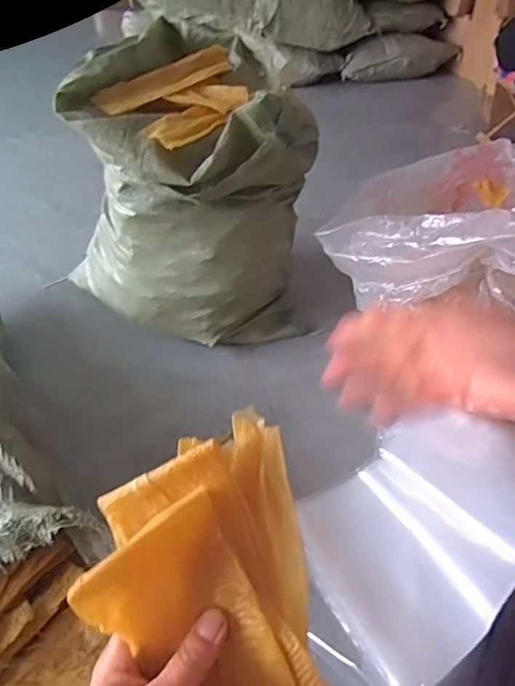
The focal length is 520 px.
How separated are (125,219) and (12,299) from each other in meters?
0.484

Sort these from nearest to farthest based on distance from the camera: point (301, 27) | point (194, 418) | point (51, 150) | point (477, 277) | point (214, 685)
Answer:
point (214, 685) → point (477, 277) → point (194, 418) → point (51, 150) → point (301, 27)

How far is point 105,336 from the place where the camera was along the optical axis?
1159mm

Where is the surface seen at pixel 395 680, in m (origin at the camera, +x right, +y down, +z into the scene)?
(0.174, 0.427, 0.652)

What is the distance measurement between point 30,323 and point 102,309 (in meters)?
0.168

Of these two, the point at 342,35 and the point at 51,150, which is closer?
the point at 51,150

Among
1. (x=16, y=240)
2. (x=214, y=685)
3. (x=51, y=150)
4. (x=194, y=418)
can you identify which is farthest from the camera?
(x=51, y=150)

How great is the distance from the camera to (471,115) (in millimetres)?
2121

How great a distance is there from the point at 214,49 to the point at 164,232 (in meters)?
0.361

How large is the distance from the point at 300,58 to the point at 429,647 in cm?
241.4

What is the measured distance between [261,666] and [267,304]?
0.891m

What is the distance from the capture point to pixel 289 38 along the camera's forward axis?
229.6 centimetres

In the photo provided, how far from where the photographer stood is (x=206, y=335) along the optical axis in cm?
108.0

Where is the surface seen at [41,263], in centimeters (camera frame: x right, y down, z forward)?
(-56.0, -20.6, 133.4)

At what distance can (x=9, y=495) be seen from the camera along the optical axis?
2.016 ft

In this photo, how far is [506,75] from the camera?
176.5 cm

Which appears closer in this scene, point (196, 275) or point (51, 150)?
point (196, 275)

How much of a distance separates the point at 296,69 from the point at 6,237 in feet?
5.208

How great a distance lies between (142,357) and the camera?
3.641 ft

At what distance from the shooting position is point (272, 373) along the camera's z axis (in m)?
1.079

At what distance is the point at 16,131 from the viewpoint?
2070 millimetres

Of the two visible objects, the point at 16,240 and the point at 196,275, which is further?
the point at 16,240

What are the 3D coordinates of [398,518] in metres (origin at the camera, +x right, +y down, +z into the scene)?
(0.224, 0.280, 0.821)
